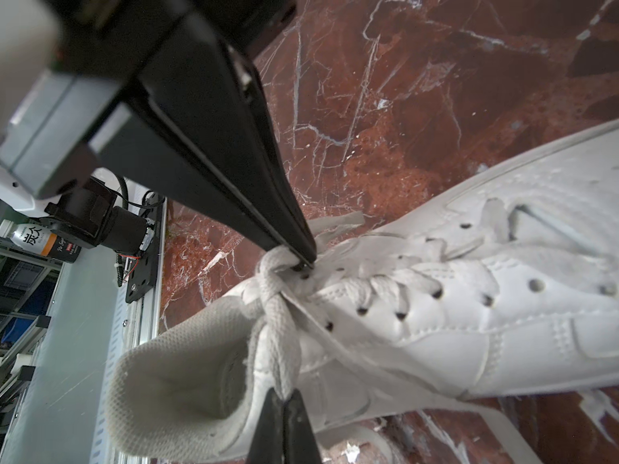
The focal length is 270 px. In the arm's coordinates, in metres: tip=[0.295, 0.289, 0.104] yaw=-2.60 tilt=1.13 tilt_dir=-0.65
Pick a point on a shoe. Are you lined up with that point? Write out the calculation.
Shoe: pixel (511, 291)
Where the gripper would land, going straight down: (378, 405)
Error right in the image ≈ 0.075 m
Error up in the image ≈ 0.025 m
Image right, in the arm's axes = (cos(yaw), sin(yaw)) = (cos(-2.60), sin(-2.60)) = (-0.857, -0.516)
Image up, in the arm's axes = (-sin(yaw), cos(yaw)) = (0.516, -0.857)
Move = error right × image right + error up × image up = 0.075 × (-0.857, -0.516) + 0.025 × (0.516, -0.857) = (-0.051, -0.060) m
Target = tip + move = (0.295, 0.289) + (-0.051, -0.060) = (0.244, 0.229) m
Length of the move = √((-0.051)² + (-0.060)²) = 0.079 m
Lined up (within 0.02 m)? 0.079 ≥ 0.02, so no
